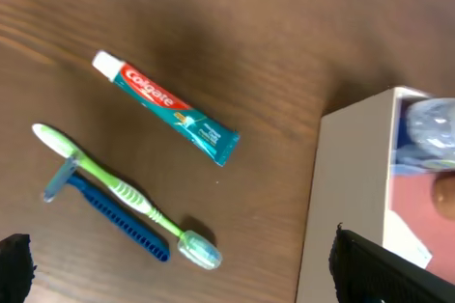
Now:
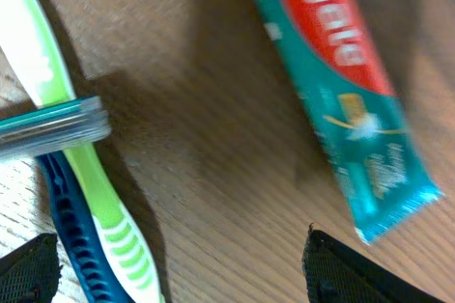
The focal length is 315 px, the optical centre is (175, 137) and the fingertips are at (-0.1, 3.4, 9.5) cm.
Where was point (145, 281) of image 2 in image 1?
[139, 201]
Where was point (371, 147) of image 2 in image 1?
[197, 127]
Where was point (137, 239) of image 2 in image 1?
[128, 188]
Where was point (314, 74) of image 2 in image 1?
[162, 111]
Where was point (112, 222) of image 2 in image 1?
[115, 185]
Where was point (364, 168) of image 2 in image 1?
[200, 136]
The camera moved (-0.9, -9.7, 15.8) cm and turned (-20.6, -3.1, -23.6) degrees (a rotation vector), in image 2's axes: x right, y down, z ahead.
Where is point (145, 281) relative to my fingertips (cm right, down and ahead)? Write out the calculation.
Match in image 1: (139, 201)
Lens distortion: small
With the camera's turn undone = (139, 201) rotated by (20.6, 3.1, 23.6) degrees = (157, 73)
Parallax in y = 73 - 281 = -208 px
Pixels from centre = 73 - 137 = -64 px
Depth = (focal length · move down - pixels from centre · move ahead) / parallax = (315 · (-9.7) - (-64) · 15.8) / (-208) = (-3055.5 - (-1011.2)) / (-208) = -2044.3 / (-208) = 9.8 cm
Right of the camera = (x - centre x) · depth / focal length = (145 - 175) · 9.8 / 315 = -0.9 cm
Down from the camera = (y - centre y) · depth / focal length = (281 - 137) · 9.8 / 315 = 4.5 cm
Offset = (right, down, depth) - fingertips = (-0.9, 4.5, 9.8) - (-0.1, 3.4, 9.5) = (-0.8, 1.1, 0.3) cm
Would the fingertips close on that exact spot? maybe
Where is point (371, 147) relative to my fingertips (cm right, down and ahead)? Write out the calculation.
Match in image 1: (197, 127)
Lens distortion: small
With the camera's turn undone = (197, 127) rotated by (20.6, 3.1, 23.6) degrees = (243, 25)
Parallax in x = 243 - 371 = -128 px
Pixels from centre = 243 - 175 = 68 px
Depth = (focal length · move right - pixels from centre · move ahead) / parallax = (315 · (-0.9) - 68 · 15.8) / (-128) = (-283.5 - 1074.4) / (-128) = -1357.9 / (-128) = 10.6 cm
Right of the camera = (x - centre x) · depth / focal length = (371 - 175) · 10.6 / 315 = 6.6 cm
Down from the camera = (y - centre y) · depth / focal length = (147 - 137) · 10.6 / 315 = 0.3 cm
Offset = (right, down, depth) - fingertips = (6.6, 0.3, 10.6) - (-0.1, 3.4, 9.5) = (6.7, -3.1, 1.1) cm
Would the fingertips close on that exact spot? no
